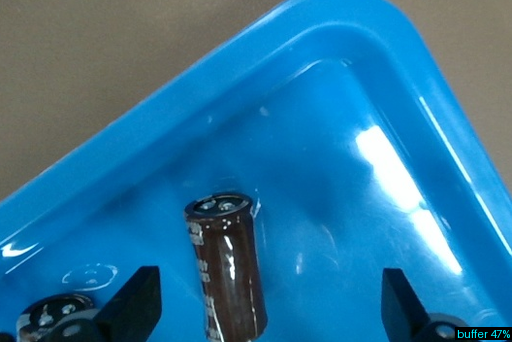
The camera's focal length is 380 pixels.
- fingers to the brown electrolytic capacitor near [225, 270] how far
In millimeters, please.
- 24mm from the fingertips.
